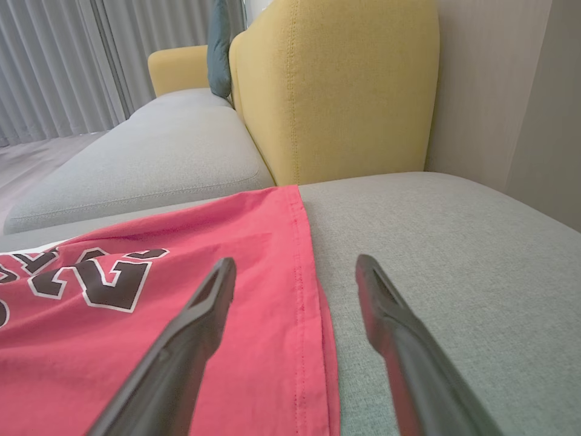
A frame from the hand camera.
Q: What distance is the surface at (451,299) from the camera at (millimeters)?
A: 223 mm
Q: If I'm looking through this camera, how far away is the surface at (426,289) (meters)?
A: 0.235 m
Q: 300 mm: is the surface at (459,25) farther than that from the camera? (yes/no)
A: yes
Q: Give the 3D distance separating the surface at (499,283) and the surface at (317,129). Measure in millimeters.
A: 402 mm
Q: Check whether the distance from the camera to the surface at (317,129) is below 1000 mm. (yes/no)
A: yes
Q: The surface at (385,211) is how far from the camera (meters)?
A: 0.356 m
